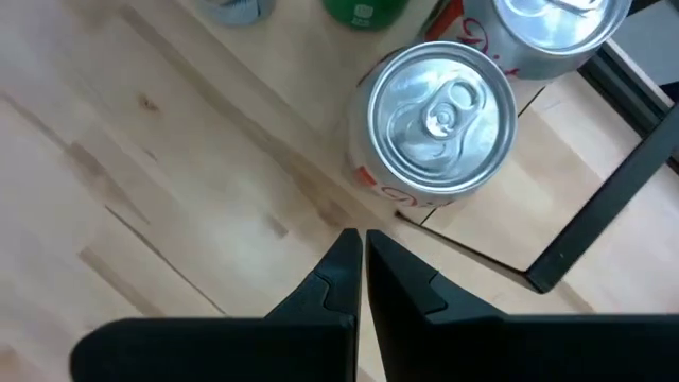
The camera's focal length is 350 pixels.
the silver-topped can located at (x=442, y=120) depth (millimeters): 119
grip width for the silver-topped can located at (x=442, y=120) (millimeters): 58
